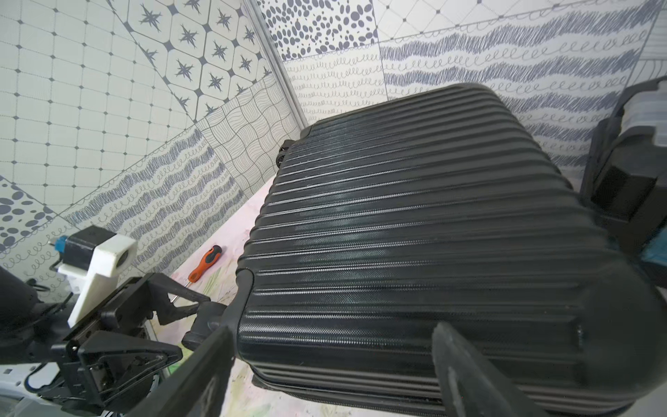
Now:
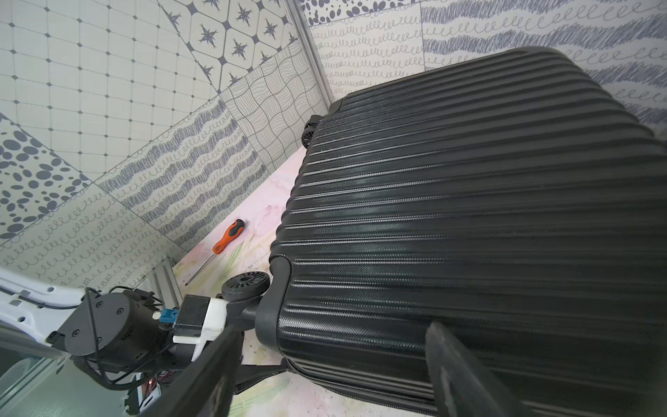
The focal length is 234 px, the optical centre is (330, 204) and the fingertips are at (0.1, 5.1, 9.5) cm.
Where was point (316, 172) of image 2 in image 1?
[285, 191]
